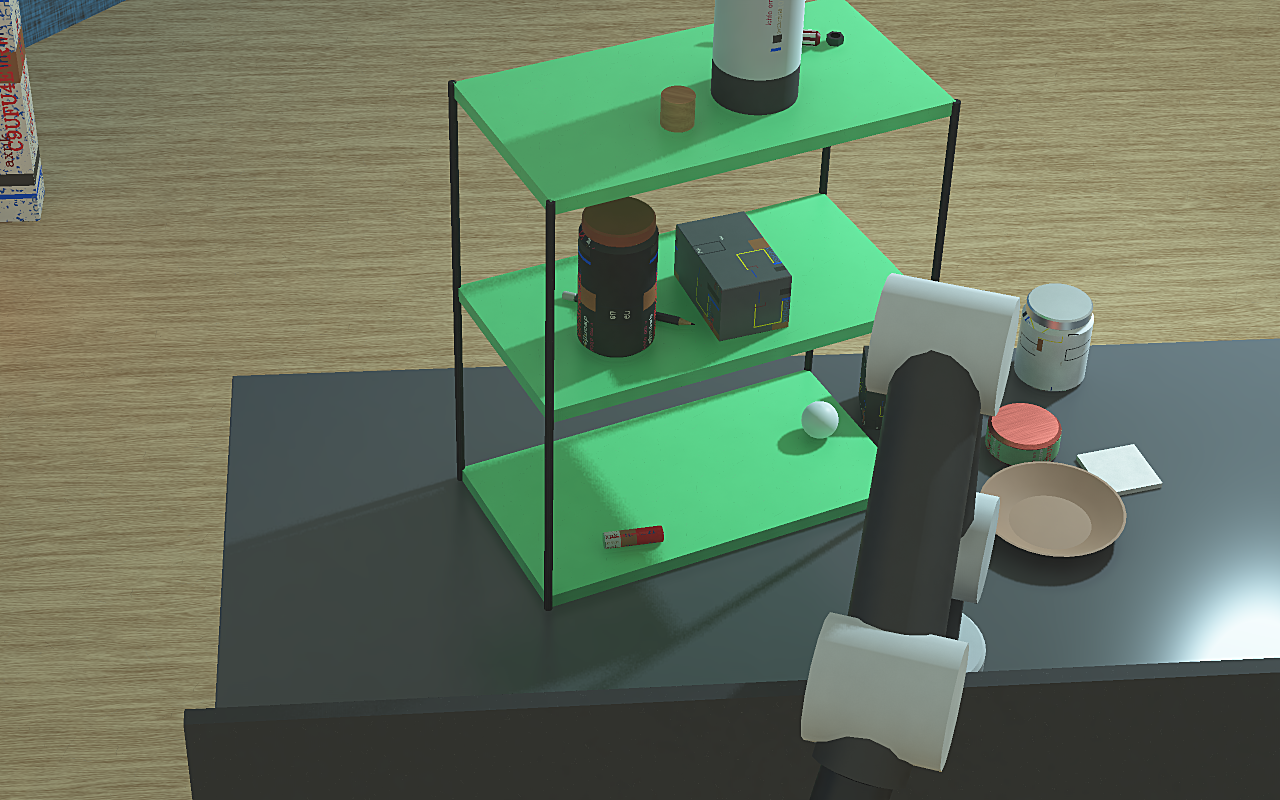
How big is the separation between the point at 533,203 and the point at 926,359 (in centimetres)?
230.6

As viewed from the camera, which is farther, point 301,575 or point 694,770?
point 301,575

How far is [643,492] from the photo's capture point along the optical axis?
111.75 inches

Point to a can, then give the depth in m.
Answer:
(1023, 434), 2.908 m

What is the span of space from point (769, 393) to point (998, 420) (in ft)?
0.883

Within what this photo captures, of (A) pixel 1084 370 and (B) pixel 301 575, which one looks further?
(A) pixel 1084 370

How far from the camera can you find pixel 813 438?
292.2 centimetres

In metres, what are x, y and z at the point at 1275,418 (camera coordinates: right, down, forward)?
(0.750, 0.022, 3.001)

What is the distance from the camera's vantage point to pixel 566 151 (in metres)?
2.459

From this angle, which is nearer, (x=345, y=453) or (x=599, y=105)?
(x=599, y=105)

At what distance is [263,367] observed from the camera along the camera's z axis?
4.081 meters

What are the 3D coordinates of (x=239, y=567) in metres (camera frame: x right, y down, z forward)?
(-0.433, 0.181, 2.746)

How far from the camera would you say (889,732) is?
2063 mm

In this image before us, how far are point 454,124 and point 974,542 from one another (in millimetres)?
671

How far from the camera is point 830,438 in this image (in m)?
2.923

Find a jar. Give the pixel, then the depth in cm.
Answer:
[617, 277], 254.7 cm

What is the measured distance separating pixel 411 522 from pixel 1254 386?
1.029 metres

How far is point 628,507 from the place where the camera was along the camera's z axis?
2817 mm

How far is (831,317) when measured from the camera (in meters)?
2.683
